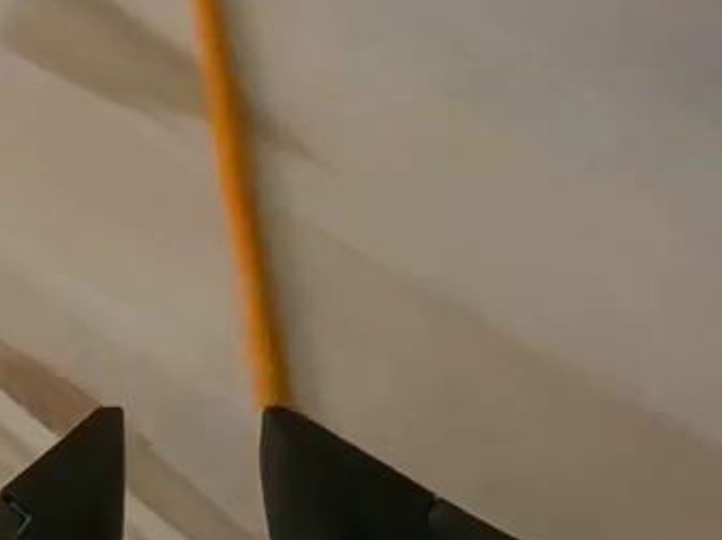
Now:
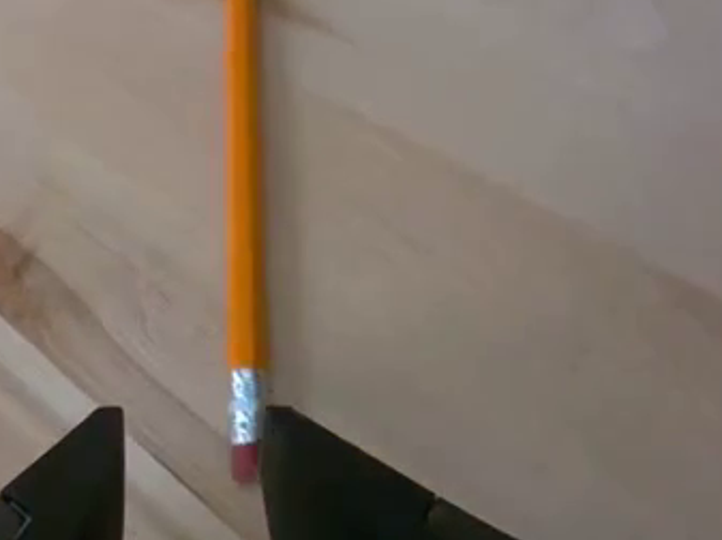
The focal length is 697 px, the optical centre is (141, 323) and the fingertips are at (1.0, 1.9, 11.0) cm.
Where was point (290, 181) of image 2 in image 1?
[297, 317]
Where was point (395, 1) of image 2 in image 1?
[368, 116]
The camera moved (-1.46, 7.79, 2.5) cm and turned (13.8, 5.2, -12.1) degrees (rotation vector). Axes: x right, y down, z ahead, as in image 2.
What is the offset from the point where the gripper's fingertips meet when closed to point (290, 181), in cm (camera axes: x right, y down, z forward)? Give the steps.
In image 1: (297, 317)
Lens distortion: small
Without the rotation = (297, 317) rotated by (-13.8, -5.2, 12.1) degrees = (216, 513)
Disparity in y = 513 - 181 = 332 px
Pixels from centre = 513 - 323 = 190 px
Depth = (focal length * move down - pixels from centre * move ahead) / disparity = (697 * 7.79 - 190 * 2.5) / 332 = (5429.63 - 475) / 332 = 4954.63 / 332 = 14.9 cm
Right of the camera = (x - centre x) * depth / focal length = (290 - 141) * 14.9 / 697 = 3.2 cm
Down from the camera = (y - centre y) * depth / focal length = (181 - 323) * 14.9 / 697 = -3.0 cm
From the fingertips = (right, down, depth) - fingertips = (3.2, -3.0, 14.9) - (1.0, 1.9, 11.0) = (2.2, -4.9, 3.9) cm
Between the fingers? no
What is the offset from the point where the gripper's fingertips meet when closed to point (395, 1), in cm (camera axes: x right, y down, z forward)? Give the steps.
In image 1: (368, 116)
Lens distortion: small
Without the rotation = (368, 116) rotated by (-13.8, -5.2, 12.1) degrees = (313, 334)
Disparity in y = 334 - 1 = 333 px
Pixels from centre = 334 - 323 = 11 px
Depth = (focal length * move down - pixels from centre * move ahead) / disparity = (697 * 7.79 - 11 * 2.5) / 333 = (5429.63 - 27.5) / 333 = 5402.13 / 333 = 16.2 cm
Right of the camera ≈ 6.0 cm
Down from the camera ≈ -7.6 cm
From the fingertips = (right, down, depth) - fingertips = (6.0, -7.6, 16.2) - (1.0, 1.9, 11.0) = (5.0, -9.5, 5.2) cm
Between the fingers? no
